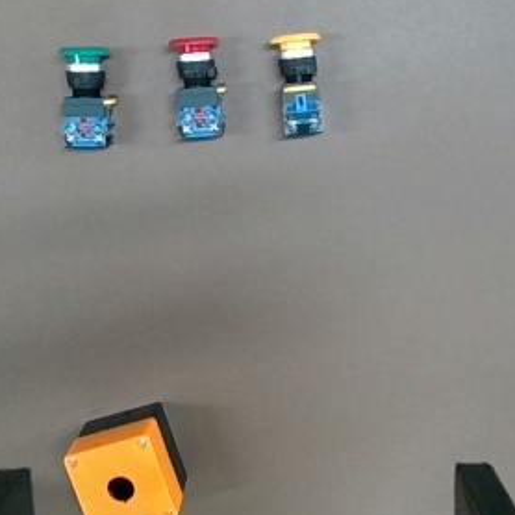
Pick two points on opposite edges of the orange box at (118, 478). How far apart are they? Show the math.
Actual size ≈ 8.5 cm
Opposite edges: (75, 491), (178, 461)
Size in pixels = √((178 − 75)² + (491 − 461)²) = 107 px
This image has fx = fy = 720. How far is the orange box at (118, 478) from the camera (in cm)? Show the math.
Distance = focal length × actual size / size in pixels = 720 × 8.5 / 107 = 57.2 cm
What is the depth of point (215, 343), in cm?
61.4
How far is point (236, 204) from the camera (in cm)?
59.3
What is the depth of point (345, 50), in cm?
57.0
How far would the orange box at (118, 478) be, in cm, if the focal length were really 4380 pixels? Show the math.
Distance = focal length × actual size / size in pixels = 4380 × 8.5 / 107 = 347.9 cm
